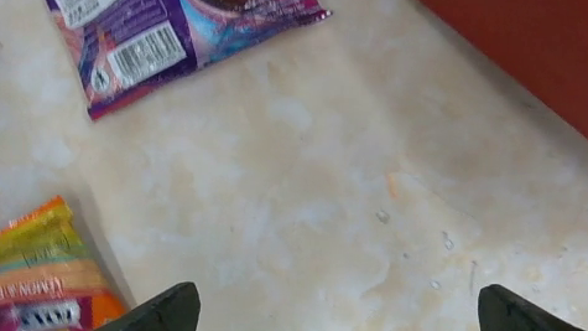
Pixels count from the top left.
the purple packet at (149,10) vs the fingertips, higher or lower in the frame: higher
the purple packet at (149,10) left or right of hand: left
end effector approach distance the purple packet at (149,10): 15.2 centimeters
